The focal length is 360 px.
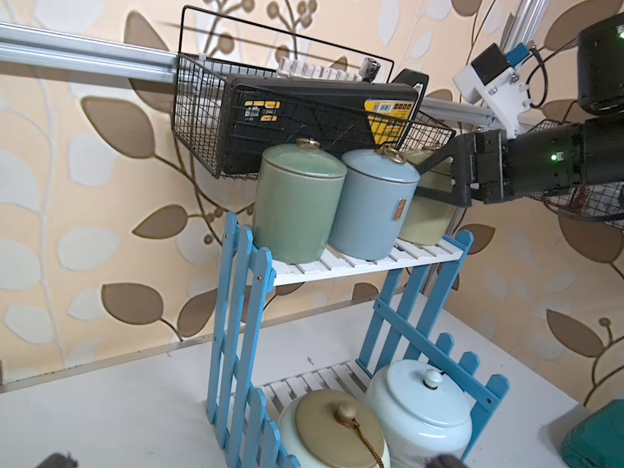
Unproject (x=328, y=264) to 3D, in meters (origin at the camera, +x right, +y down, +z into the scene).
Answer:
(0.013, 0.030, 0.369)

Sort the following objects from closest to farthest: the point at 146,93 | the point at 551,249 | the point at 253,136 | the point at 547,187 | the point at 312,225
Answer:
1. the point at 312,225
2. the point at 253,136
3. the point at 547,187
4. the point at 146,93
5. the point at 551,249

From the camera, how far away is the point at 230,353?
40.0 cm

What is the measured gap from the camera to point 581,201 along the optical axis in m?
0.674

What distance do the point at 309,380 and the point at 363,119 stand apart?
1.256ft

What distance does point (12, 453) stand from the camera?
361 millimetres

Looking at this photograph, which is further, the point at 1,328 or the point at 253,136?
the point at 1,328

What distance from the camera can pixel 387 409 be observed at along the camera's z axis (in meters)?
0.438

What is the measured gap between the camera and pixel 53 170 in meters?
0.406

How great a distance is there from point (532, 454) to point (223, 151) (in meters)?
0.630

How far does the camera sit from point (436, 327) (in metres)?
0.856

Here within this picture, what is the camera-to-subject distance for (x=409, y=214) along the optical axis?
453 millimetres

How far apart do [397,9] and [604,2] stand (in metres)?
0.395

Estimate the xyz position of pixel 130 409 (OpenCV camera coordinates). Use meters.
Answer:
(-0.256, 0.232, 0.458)

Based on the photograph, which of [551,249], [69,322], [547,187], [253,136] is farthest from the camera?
[551,249]

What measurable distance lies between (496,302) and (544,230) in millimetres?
183

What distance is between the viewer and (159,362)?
548mm

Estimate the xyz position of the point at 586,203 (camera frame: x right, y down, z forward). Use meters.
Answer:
(0.429, -0.040, 0.668)

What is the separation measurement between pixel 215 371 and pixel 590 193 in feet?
2.086

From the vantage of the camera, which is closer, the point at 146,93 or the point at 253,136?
the point at 253,136

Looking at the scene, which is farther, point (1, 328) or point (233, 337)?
point (1, 328)

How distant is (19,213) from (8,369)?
0.229 metres

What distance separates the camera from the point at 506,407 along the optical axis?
0.677 m
